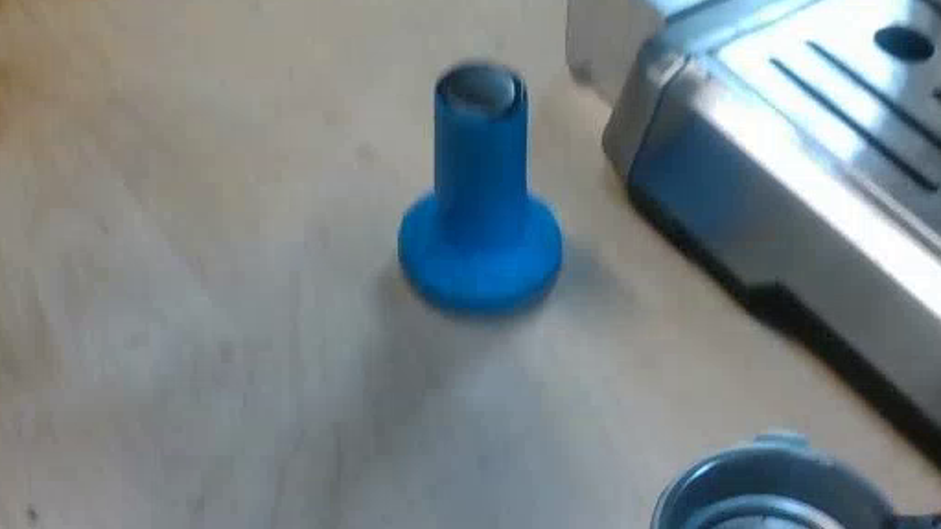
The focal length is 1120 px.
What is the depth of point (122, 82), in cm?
39.8
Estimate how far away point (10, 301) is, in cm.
33.5
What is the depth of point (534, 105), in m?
0.402
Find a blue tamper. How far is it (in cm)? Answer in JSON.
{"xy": [479, 240], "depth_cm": 32.7}
